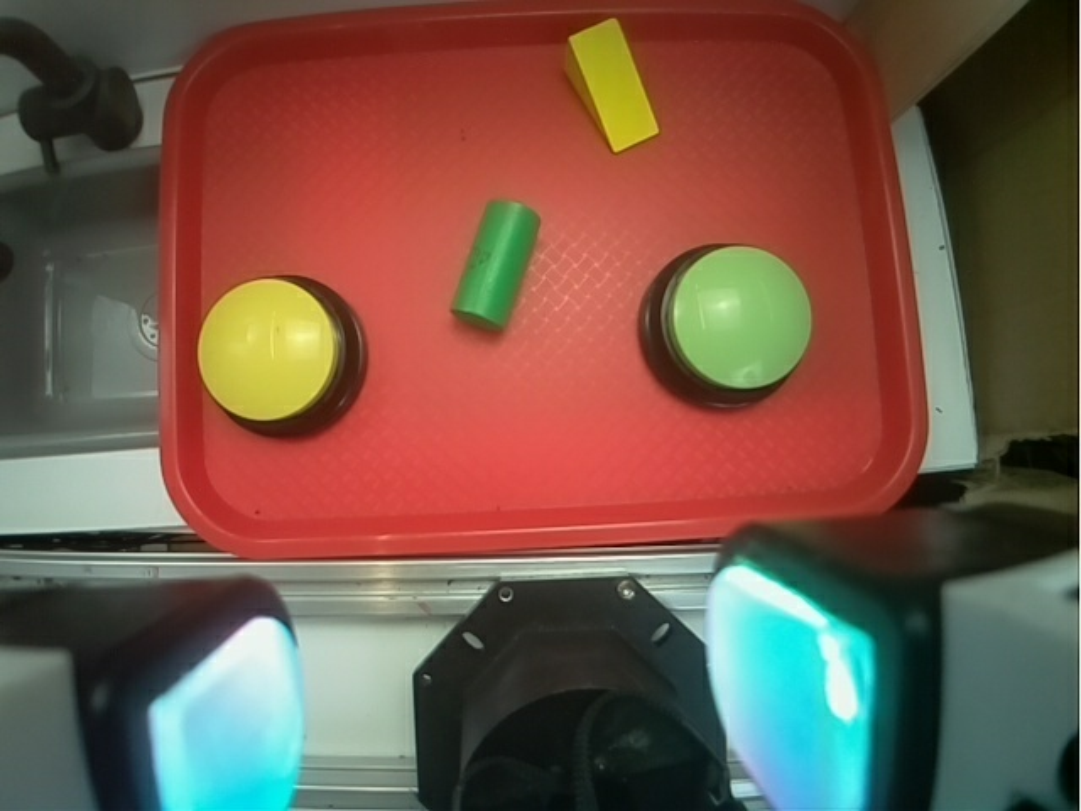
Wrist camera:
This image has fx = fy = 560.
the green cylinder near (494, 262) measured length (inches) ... 2.5
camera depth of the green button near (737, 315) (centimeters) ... 26.7
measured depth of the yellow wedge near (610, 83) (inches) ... 11.7
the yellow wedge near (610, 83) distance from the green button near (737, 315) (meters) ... 0.146
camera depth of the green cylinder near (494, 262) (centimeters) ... 27.7
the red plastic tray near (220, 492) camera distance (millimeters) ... 291
